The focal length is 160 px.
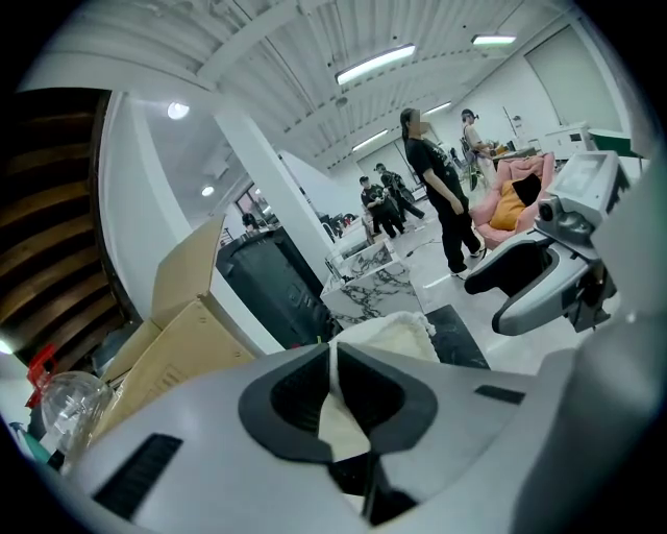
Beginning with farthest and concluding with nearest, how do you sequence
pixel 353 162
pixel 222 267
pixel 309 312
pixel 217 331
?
pixel 353 162 → pixel 309 312 → pixel 222 267 → pixel 217 331

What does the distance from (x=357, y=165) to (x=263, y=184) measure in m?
5.29

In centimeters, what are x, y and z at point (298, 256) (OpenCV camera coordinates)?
(-32.6, -10.8, 149.2)

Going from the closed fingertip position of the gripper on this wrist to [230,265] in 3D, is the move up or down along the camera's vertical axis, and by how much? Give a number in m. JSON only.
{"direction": "up", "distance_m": 0.064}

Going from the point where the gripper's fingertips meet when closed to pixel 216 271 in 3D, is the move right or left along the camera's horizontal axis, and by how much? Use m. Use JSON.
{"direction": "left", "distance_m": 0.507}

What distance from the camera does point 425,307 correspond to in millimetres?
1425

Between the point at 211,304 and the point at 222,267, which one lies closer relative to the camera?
the point at 211,304

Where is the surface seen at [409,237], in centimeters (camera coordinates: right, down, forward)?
(161.9, -63.6, 311.2)

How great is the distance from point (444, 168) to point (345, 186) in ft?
16.69

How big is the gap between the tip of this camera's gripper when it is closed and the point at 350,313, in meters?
0.78

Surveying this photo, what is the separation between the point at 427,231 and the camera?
287.2 centimetres

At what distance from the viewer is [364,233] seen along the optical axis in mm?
2000

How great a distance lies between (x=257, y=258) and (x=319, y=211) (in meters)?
5.60

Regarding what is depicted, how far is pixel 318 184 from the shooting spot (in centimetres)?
568.3

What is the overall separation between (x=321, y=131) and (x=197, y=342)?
4.13 meters

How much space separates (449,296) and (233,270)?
1817mm

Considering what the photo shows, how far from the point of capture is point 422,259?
7.161 feet

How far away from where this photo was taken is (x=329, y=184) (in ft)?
18.45

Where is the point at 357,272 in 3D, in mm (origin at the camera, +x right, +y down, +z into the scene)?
(198, 43, 1211)

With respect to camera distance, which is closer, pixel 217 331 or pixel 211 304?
pixel 217 331

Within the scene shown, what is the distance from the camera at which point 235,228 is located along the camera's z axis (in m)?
6.11

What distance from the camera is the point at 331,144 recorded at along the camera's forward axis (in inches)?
148.24

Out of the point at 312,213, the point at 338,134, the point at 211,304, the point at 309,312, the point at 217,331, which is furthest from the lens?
the point at 338,134

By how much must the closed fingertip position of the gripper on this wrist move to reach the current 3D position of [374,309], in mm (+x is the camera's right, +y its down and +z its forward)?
(218, 172, 702)

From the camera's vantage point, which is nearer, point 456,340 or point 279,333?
point 456,340

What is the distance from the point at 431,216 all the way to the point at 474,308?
10.233 feet

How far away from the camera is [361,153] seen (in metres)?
4.92
